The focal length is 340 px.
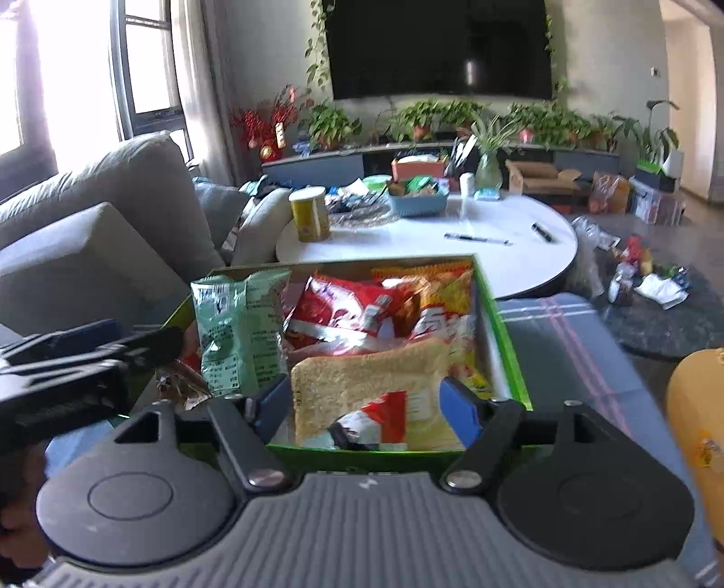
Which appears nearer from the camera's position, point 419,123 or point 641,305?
point 641,305

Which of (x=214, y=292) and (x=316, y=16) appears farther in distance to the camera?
(x=316, y=16)

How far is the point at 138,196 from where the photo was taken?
36.1cm

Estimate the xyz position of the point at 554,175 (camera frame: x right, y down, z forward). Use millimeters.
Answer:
(1241, -824, 1864)

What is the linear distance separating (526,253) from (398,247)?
0.273 m

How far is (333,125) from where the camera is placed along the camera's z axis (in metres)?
1.873

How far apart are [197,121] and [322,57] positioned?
0.910m

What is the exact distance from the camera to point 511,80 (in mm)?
1805

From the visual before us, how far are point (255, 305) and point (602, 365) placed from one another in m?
0.295

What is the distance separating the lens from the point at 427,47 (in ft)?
5.628

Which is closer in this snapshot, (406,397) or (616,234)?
(406,397)

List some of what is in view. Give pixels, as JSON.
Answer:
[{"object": "green snack box", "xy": [509, 344]}]

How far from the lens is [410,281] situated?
274mm

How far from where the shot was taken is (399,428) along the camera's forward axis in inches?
7.06

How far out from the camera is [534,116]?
1.835 metres

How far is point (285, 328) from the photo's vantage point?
0.257 metres

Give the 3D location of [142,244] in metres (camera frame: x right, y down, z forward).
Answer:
(-0.293, -0.072, 0.366)

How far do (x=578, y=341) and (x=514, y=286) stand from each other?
0.279 metres
